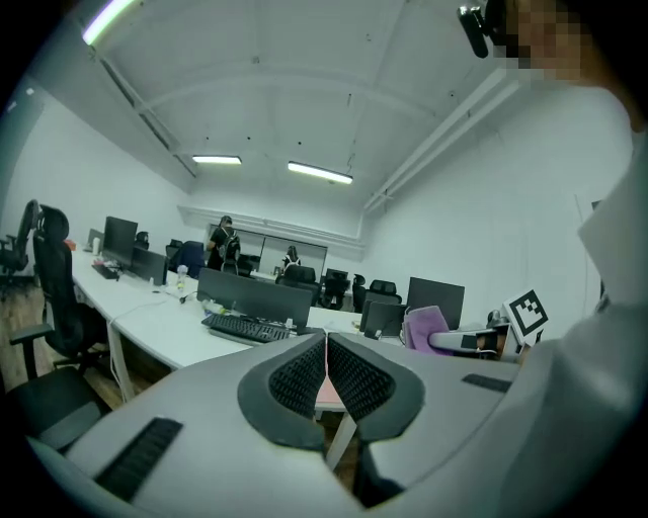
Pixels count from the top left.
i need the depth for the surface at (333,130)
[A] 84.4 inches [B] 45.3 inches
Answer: [A] 84.4 inches
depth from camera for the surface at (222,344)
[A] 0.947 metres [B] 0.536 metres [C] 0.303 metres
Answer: [B] 0.536 metres
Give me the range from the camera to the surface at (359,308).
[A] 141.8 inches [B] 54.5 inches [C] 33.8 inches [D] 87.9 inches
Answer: [D] 87.9 inches
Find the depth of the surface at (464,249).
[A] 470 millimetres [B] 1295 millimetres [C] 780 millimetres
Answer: [B] 1295 millimetres
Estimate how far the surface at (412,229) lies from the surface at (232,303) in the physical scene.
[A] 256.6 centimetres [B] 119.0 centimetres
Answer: [A] 256.6 centimetres
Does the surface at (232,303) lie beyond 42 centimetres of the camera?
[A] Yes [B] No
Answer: [A] Yes
